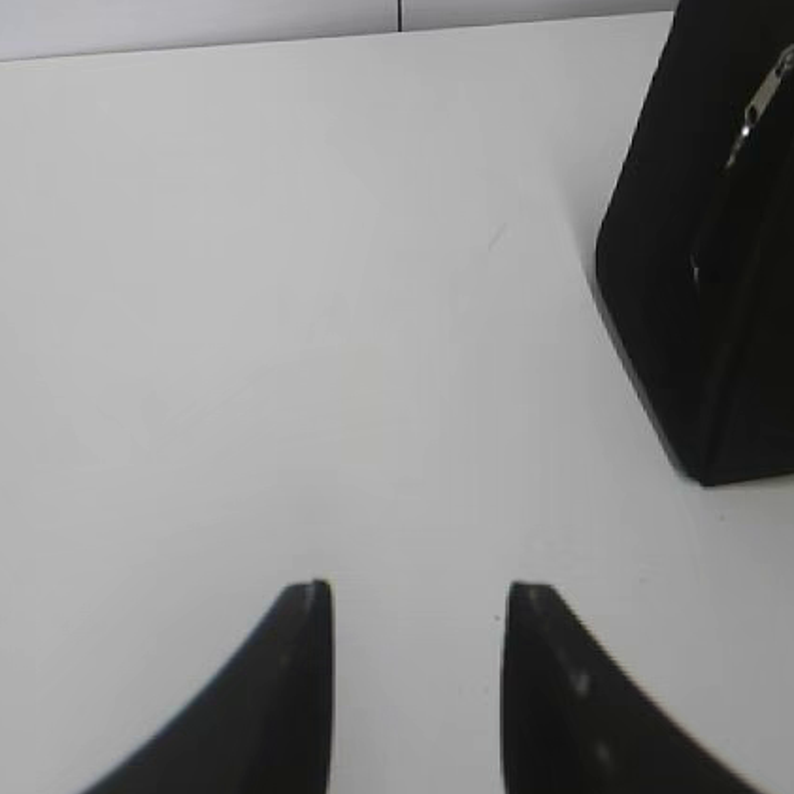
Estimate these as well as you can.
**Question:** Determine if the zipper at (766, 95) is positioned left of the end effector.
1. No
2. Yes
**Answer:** 1. No

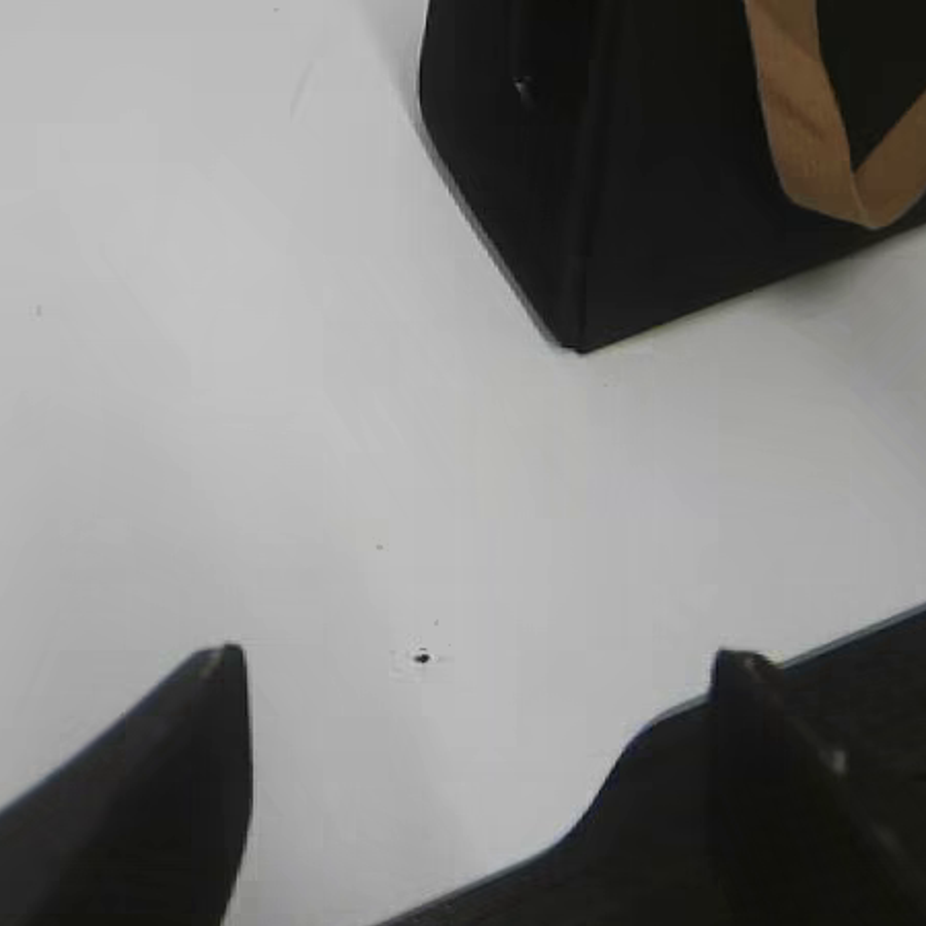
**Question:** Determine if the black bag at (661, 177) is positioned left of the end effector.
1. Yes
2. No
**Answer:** 2. No

